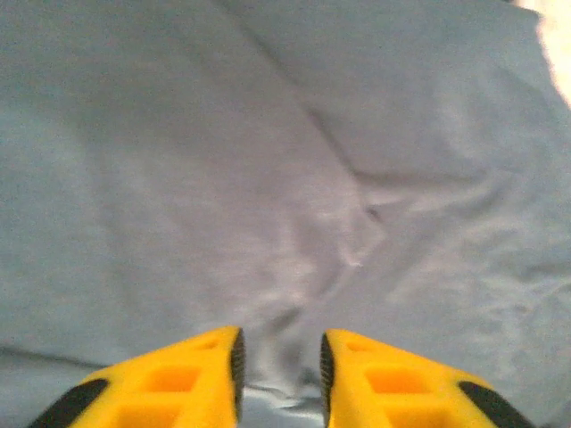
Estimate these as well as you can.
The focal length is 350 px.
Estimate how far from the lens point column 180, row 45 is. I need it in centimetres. Approximately 14.6 centimetres.
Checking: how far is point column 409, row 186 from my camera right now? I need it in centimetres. 21.1 centimetres or so.
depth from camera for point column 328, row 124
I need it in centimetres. 18.1 centimetres from the camera.
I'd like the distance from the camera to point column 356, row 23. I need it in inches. Somewhere near 6.9 inches.
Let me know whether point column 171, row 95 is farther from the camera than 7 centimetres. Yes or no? Yes.
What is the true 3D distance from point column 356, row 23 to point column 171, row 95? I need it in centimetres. My estimate is 9.9 centimetres.
